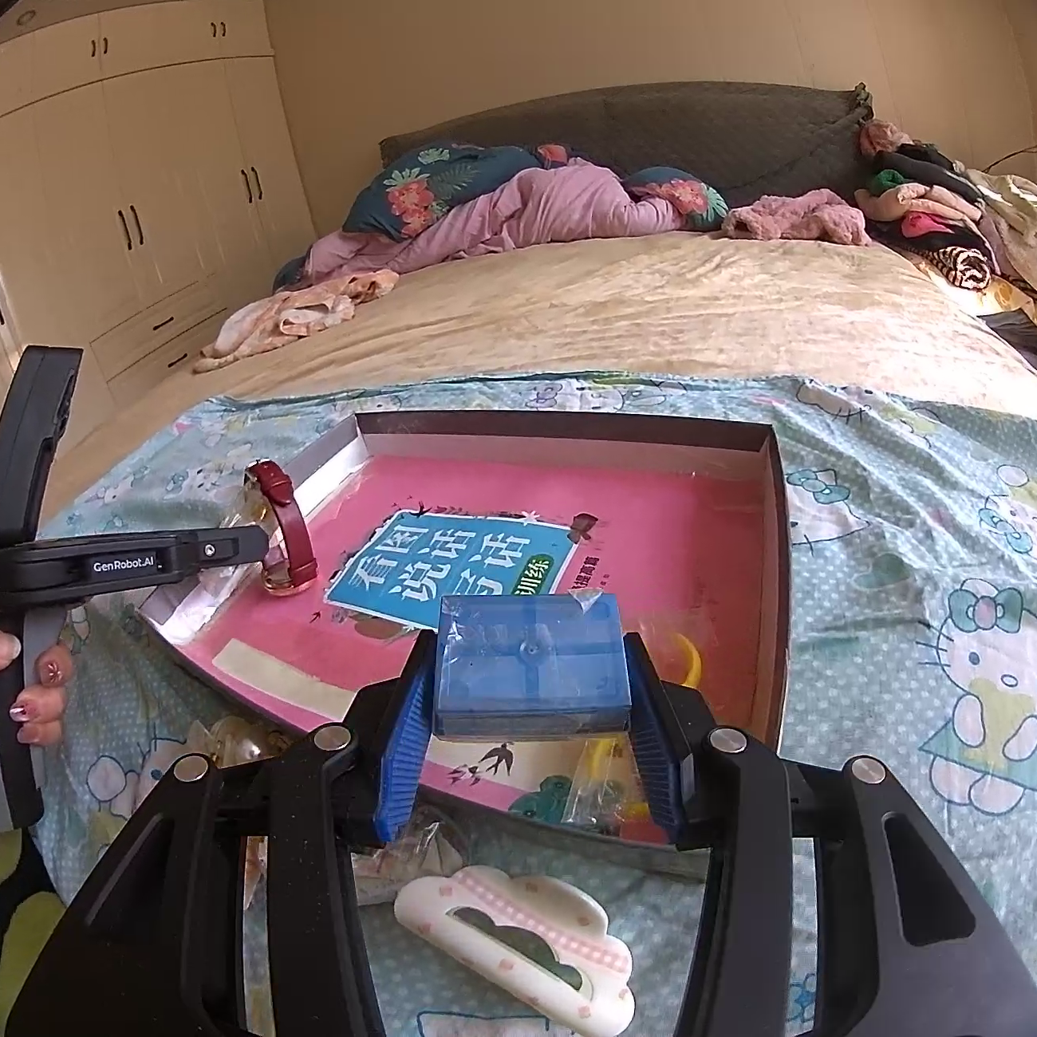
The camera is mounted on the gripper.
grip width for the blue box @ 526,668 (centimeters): 4.0
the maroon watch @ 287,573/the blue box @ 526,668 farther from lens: maroon watch
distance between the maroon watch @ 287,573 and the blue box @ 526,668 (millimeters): 188
